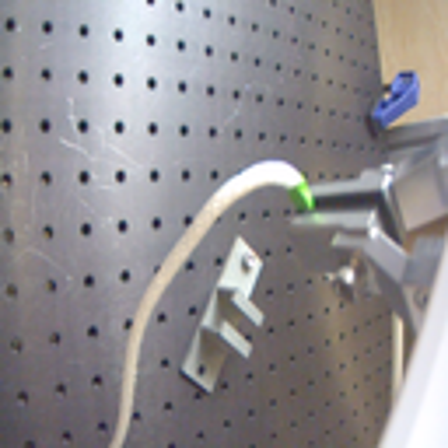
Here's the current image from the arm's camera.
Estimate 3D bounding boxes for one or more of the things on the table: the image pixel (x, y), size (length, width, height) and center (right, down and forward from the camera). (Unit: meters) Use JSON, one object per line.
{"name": "metal bracket", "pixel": [218, 334], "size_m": [0.089, 0.033, 0.030], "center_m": [0.006, 0.052, 0.267]}

